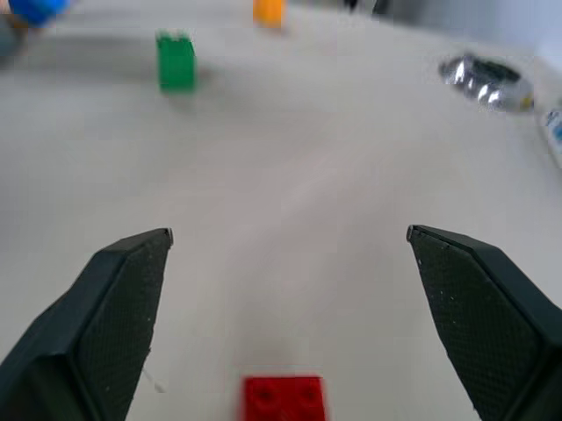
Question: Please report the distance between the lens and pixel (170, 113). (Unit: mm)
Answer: 296

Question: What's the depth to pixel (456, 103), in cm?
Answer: 41.7

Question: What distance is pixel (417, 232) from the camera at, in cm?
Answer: 9.9

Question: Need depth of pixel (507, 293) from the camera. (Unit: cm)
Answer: 6.4

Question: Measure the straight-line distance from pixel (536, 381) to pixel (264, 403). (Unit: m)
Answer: 0.093

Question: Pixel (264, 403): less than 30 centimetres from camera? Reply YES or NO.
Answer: YES.

